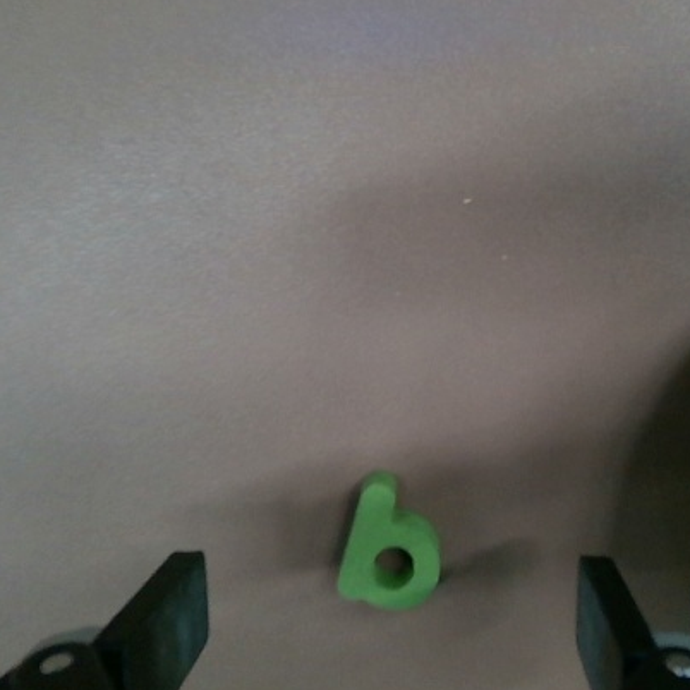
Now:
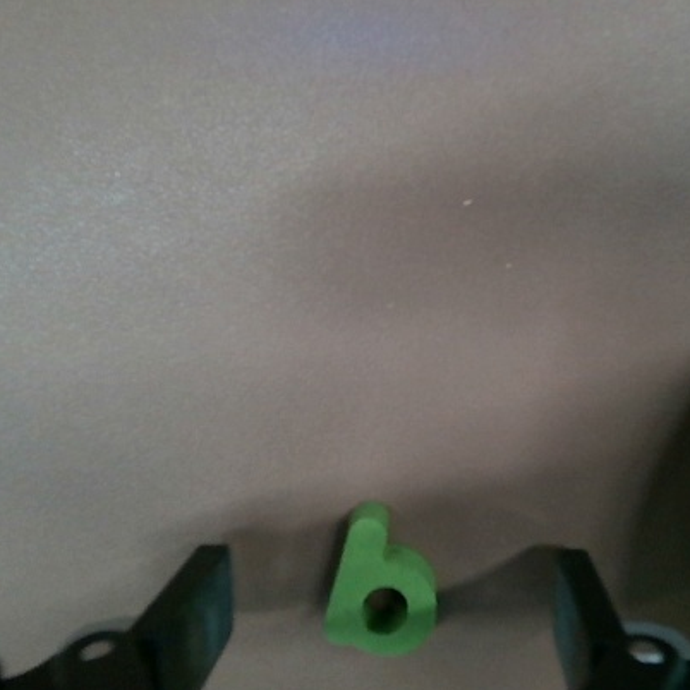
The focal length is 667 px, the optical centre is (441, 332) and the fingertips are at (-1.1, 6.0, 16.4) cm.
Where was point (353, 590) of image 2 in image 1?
[364, 550]
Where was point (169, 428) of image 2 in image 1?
[198, 404]
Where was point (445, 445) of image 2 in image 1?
[448, 419]
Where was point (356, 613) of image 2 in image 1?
[367, 570]
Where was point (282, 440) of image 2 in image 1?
[300, 414]
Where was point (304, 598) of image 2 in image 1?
[319, 556]
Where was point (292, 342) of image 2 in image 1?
[310, 326]
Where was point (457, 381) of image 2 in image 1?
[458, 361]
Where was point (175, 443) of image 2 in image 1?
[204, 418]
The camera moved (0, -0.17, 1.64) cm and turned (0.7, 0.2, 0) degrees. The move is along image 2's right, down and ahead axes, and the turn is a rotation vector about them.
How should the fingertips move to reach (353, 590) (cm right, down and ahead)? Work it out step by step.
In image 1: (364, 550)
Lens distortion: small
Without the rotation = (364, 550) rotated by (-0.7, -0.2, 0) degrees = (361, 559)
Parallax in y = 559 - 590 = -31 px
Pixels from centre = 559 - 332 = 227 px
Depth = (focal length × move down - pixels from centre × move ahead) / parallax = (667 × (-0.17) - 227 × 1.64) / (-31) = (-113.39 - 372.28) / (-31) = -485.67 / (-31) = 15.7 cm
Right of the camera = (x - centre x) × depth / focal length = (353 - 441) × 15.7 / 667 = -2.1 cm
Down from the camera = (y - centre y) × depth / focal length = (590 - 332) × 15.7 / 667 = 6.1 cm
Offset = (right, down, depth) - fingertips = (-2.1, 6.1, 15.7) - (-1.1, 6.0, 16.4) = (-1.0, 0.1, -0.7) cm
Between the fingers? yes
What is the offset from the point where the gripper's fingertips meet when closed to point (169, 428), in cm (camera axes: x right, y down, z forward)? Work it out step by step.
In image 1: (198, 404)
Lens distortion: small
Without the rotation = (198, 404) rotated by (-0.7, -0.2, 0) degrees = (195, 412)
Parallax in x = 195 - 169 = 26 px
Pixels from centre = 195 - 441 = -246 px
Depth = (focal length × move right - pixels from centre × move ahead) / parallax = (667 × 0 - (-246) × 1.64) / 26 = (0 - (-403.44)) / 26 = 403.44 / 26 = 15.5 cm
Right of the camera = (x - centre x) × depth / focal length = (169 - 441) × 15.5 / 667 = -6.3 cm
Down from the camera = (y - centre y) × depth / focal length = (428 - 332) × 15.5 / 667 = 2.2 cm
Offset = (right, down, depth) - fingertips = (-6.3, 2.2, 15.5) - (-1.1, 6.0, 16.4) = (-5.2, -3.8, -0.9) cm
Between the fingers? no
